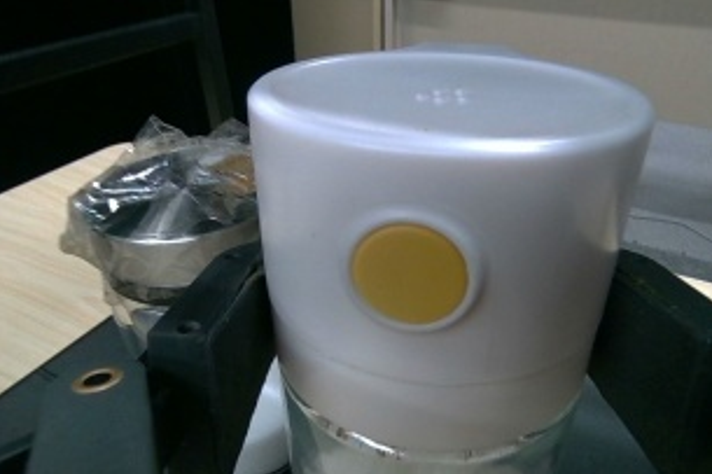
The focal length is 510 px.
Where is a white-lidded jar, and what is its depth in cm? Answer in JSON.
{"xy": [447, 159], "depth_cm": 4.9}
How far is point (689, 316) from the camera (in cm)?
6.9
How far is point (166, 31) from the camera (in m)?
0.23
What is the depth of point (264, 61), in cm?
118.1
